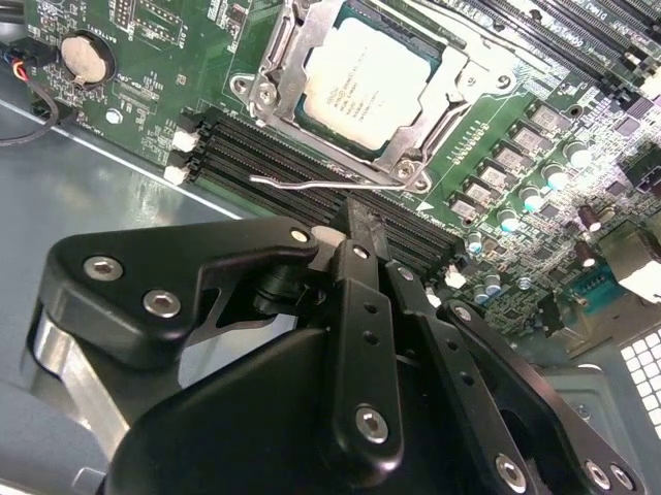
Figure out the depth difference between the spot at pixel [545, 44] and the closer spot at pixel [409, 334]
Use inches. No need to be exact. Format: JSON
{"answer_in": 2}
Determine whether the spot at pixel [171, 351] is positioned at a distance of less than 4 inches from the camera. Format: JSON
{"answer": true}
Checking: how far is the spot at pixel [171, 351] from the spot at pixel [522, 387], in inches? No need to be exact. Format: JSON
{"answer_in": 3}
What's the camera depth reading for the spot at pixel [611, 75], in inches? No need to be exact. Format: JSON
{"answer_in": 6}
Tell me the distance from the viewpoint to the spot at pixel [340, 248]. Use inches. No need to be exact. Format: JSON
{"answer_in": 5}
How far is the spot at pixel [320, 60] from me, looking through this camera, in inches? No need to be exact. Format: JSON
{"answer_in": 6}
What's the distance from my viewpoint to the spot at pixel [522, 387], in inches? No need to be exact. Format: JSON
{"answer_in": 4}
